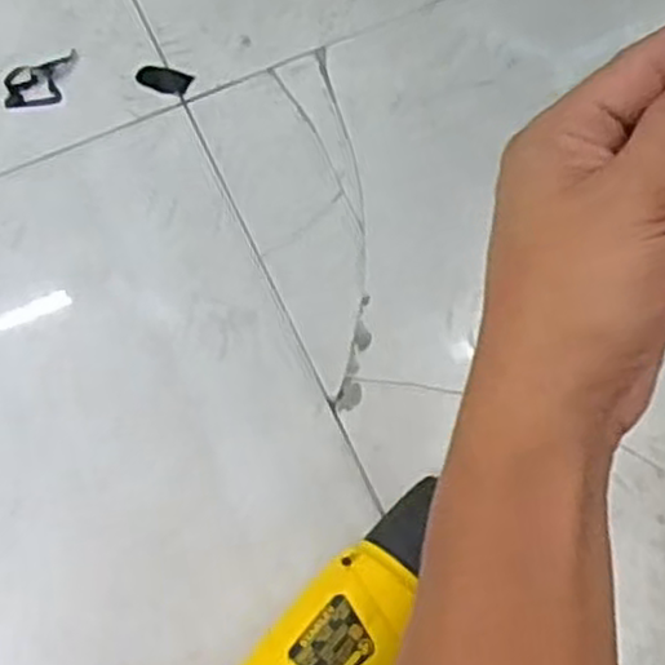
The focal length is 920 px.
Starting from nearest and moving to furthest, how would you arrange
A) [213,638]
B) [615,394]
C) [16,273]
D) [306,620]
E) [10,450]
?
[615,394] → [306,620] → [213,638] → [10,450] → [16,273]

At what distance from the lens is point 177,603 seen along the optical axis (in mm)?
619

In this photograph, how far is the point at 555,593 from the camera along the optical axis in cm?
24.3

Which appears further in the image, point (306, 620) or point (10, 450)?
point (10, 450)

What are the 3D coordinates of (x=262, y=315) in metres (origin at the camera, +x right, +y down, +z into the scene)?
(-0.053, -0.013, 0.703)

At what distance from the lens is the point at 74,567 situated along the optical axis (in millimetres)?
628

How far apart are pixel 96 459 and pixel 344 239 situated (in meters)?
0.250

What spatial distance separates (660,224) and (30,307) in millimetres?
585

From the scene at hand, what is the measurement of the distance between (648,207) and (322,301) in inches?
18.39

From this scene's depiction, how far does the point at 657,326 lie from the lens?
0.823 feet

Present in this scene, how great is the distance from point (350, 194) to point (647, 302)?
514mm

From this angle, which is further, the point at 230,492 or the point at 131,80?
the point at 131,80

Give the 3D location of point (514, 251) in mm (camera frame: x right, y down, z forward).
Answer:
(53, -24, 268)

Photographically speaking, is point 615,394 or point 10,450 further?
point 10,450

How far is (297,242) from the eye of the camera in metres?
0.729

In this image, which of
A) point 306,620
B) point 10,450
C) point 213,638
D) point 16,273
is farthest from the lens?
point 16,273

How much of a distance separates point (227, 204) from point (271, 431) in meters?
0.198

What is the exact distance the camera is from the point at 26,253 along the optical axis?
2.480ft

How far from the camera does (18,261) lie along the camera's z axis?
0.753 meters

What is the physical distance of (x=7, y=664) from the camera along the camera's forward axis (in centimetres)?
60.1

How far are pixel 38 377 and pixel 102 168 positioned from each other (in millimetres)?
194

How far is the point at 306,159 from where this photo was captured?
29.93 inches

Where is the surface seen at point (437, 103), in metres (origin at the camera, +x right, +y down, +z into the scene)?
(0.089, -0.195, 0.784)
